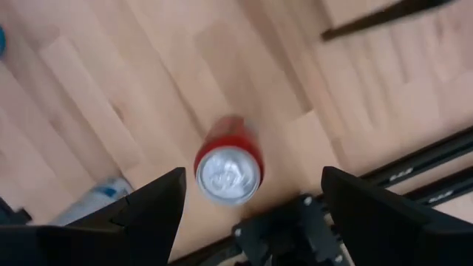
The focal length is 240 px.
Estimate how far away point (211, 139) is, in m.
0.22
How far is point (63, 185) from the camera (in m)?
0.35
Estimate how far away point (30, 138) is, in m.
0.34
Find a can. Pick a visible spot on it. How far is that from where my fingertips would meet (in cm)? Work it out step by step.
Where the fingertips would meet: at (258, 175), depth ≈ 10.9 cm
Can: at (229, 166), depth ≈ 20.0 cm
Ahead = object depth - fingertip depth = 20.0 - 10.9 = 9.1 cm
Right of the fingertips ≈ -1.6 cm
Down from the fingertips ≈ 0.8 cm
Total distance = sqrt(ahead^2 + right^2 + down^2) = sqrt(9.1^2 + (-1.6)^2 + 0.8^2) = 9.3 cm
